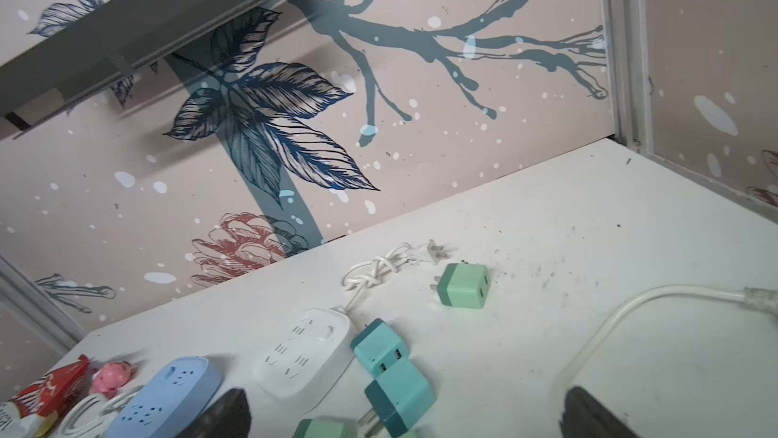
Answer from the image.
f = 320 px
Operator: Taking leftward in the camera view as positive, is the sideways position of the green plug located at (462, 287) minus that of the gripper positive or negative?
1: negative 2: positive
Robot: 1
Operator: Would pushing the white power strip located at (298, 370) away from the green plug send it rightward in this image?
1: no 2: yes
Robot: 1
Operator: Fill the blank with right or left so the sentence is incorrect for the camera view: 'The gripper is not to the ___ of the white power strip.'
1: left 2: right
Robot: 2
